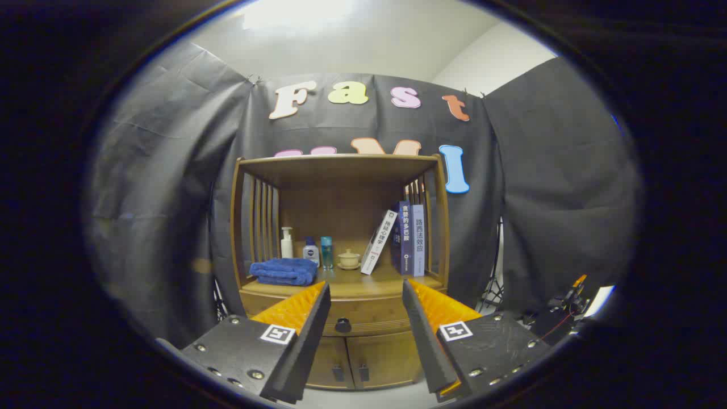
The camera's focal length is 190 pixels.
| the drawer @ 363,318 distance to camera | 375 millimeters |
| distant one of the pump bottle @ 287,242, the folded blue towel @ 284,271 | the pump bottle |
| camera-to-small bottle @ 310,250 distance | 665 millimeters |
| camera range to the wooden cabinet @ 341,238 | 749 millimeters |
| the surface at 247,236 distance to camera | 738 millimeters |
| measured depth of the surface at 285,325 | 74 millimeters |
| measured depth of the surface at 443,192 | 445 millimeters |
